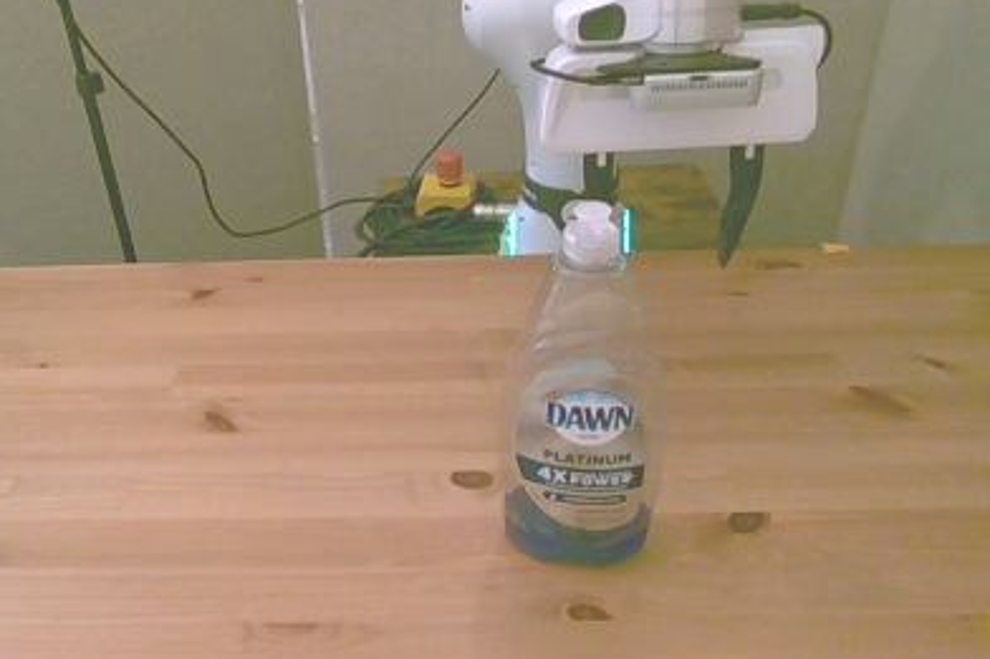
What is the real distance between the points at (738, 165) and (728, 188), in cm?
1.9
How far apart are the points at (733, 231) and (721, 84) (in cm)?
11.4
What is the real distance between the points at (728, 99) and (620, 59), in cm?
8.6
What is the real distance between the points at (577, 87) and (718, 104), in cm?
10.1
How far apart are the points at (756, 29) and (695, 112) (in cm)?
6.9
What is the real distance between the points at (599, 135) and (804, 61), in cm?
14.6
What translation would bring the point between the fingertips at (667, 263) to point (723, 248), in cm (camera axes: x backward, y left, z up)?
1.3, -4.0, 1.1
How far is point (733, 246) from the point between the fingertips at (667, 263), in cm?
5.1
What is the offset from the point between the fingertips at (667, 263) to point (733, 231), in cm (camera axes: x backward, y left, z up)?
2.5, -4.4, 2.3
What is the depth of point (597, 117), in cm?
70.6
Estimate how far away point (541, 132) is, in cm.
71.2
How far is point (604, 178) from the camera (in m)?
0.73
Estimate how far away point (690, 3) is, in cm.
64.5
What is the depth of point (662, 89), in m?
0.70
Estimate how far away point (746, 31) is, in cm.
69.1
